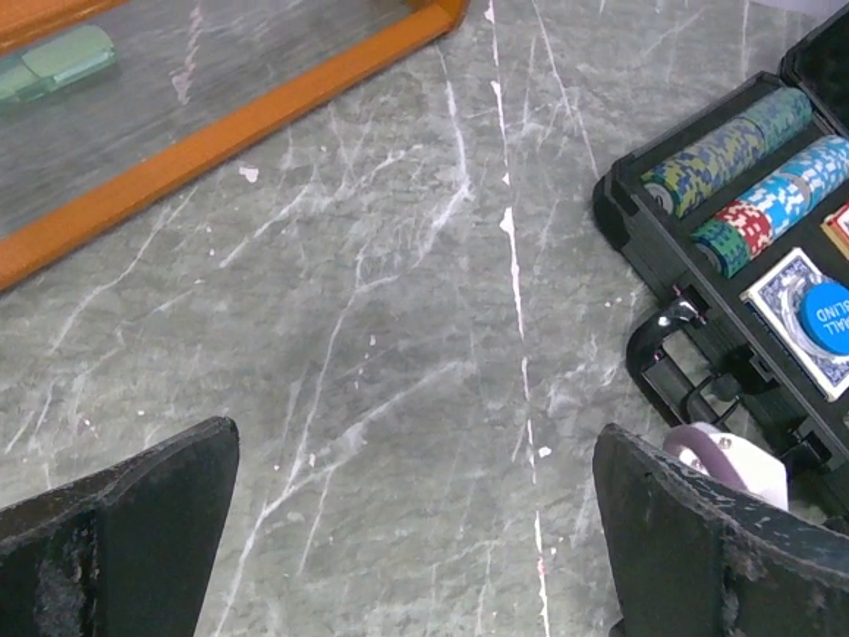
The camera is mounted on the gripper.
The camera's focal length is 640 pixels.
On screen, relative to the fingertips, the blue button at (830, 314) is higher.
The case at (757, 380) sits 33.7 centimetres from the gripper's fingertips.
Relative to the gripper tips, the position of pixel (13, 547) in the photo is lower.
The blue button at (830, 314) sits 36.5 centimetres from the gripper's fingertips.
